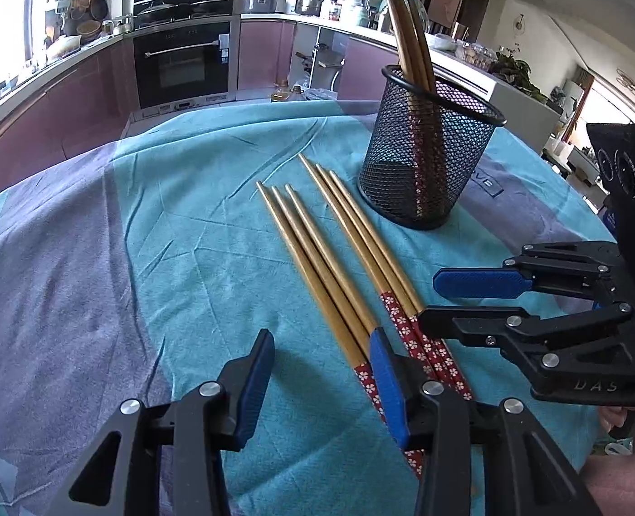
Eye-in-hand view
The distance between the lens and the surface at x=539, y=277 is 12.6 centimeters.
From where the picture was taken, the surface at x=437, y=92 is about 18.1 centimeters away.
Measured in 3D, the distance from the surface at x=437, y=92 to the surface at x=148, y=115 is 245.0 centimeters.
Comparing the surface at x=200, y=175 with the surface at x=289, y=51, the nearer to the camera is the surface at x=200, y=175.
The surface at x=242, y=209 appears at a camera distance of 18.2 centimeters.
Relative to the camera, the surface at x=148, y=115 sits at a depth of 179.1 centimeters.
The distance between the lens and the surface at x=284, y=159 is 22.5 centimeters.
The actual distance between the surface at x=539, y=277 and the surface at x=289, y=51 is close to 231.9 centimeters.
